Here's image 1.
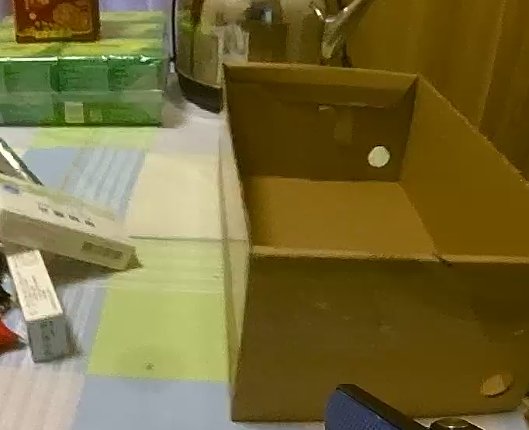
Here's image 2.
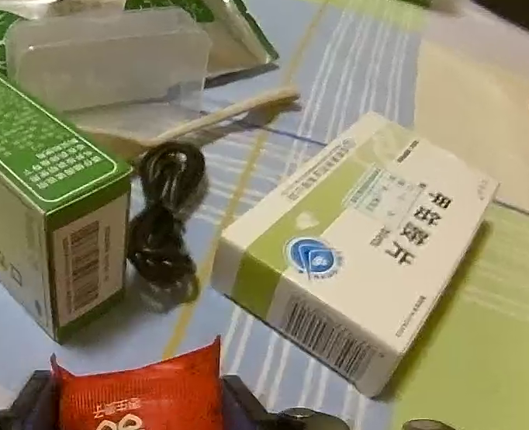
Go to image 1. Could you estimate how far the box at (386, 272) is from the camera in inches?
roughly 11.7 inches

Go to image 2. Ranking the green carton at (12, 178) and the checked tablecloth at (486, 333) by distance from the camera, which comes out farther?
the checked tablecloth

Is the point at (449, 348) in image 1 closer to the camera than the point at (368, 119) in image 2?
no

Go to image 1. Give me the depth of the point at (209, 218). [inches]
roughly 21.8 inches

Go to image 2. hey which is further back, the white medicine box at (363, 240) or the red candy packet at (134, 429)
the white medicine box

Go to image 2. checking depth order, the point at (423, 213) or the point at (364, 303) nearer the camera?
the point at (364, 303)

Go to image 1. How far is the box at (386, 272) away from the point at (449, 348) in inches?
roughly 3.0 inches

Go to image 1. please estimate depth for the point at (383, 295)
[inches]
roughly 12.0 inches

